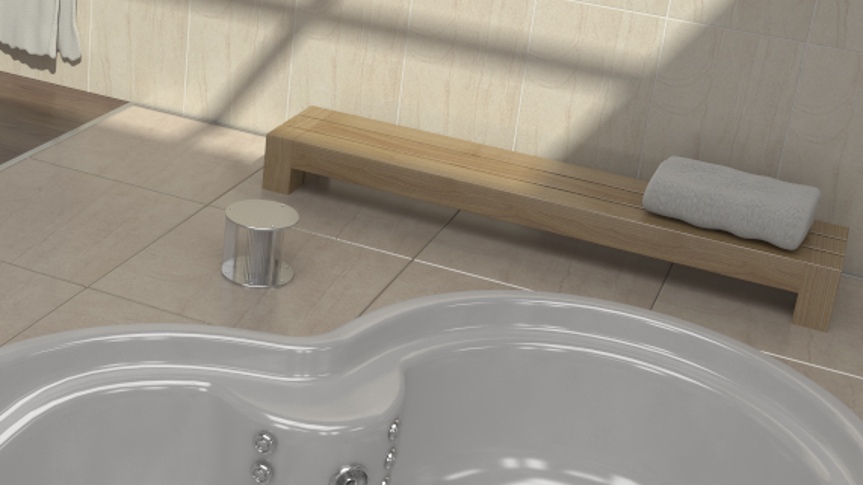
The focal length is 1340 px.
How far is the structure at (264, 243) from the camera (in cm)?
272.9
